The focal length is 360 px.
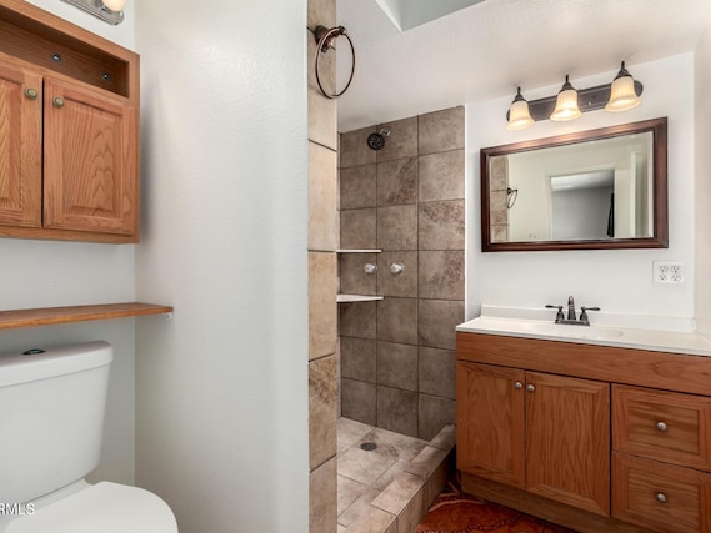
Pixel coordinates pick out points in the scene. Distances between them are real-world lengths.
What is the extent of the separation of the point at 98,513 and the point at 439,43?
208 centimetres

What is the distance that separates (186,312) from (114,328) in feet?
1.32

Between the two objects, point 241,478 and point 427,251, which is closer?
point 241,478

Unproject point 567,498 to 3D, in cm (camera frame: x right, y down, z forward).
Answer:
(91, 100, 158)

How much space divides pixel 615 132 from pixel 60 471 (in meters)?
2.63

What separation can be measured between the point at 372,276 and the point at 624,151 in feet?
5.07

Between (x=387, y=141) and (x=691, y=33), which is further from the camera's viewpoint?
(x=387, y=141)

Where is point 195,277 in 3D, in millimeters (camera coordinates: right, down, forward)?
(-532, 37, 1189)

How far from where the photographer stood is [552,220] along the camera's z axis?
6.54 feet

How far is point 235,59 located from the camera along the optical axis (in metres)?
1.07

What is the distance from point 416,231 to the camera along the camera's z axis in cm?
237

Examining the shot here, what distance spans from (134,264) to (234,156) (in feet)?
2.39

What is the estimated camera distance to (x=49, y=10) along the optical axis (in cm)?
121

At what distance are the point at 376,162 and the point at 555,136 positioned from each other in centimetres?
108

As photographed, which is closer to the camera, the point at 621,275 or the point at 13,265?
the point at 13,265

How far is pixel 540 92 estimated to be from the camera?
204cm

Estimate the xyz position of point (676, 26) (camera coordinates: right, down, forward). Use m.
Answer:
(1.31, -0.98, 1.51)

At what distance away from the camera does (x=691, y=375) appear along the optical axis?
1.37 metres

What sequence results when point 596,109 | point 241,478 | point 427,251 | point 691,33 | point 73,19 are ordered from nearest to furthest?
point 241,478 → point 73,19 → point 691,33 → point 596,109 → point 427,251

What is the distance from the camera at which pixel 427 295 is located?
7.68ft

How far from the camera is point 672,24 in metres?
1.50

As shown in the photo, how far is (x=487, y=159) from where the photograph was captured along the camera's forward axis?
7.10 feet

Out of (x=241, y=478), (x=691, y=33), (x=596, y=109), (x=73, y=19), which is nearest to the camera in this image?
(x=241, y=478)
